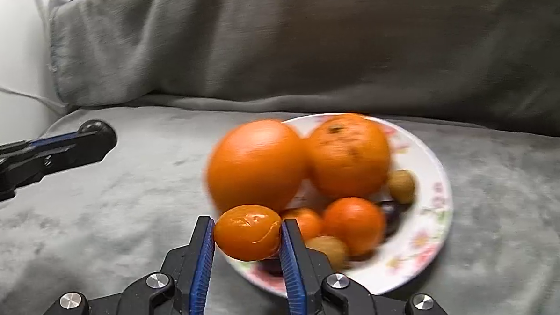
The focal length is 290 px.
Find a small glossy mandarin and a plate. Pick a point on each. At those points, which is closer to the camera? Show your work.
Small glossy mandarin: pixel (247, 232), depth ≈ 11.3 cm
Plate: pixel (428, 232), depth ≈ 15.7 cm
Depths: 11.3 < 15.7
Closer: small glossy mandarin
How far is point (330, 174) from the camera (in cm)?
19.3
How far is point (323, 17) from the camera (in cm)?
25.1
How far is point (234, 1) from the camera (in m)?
0.278
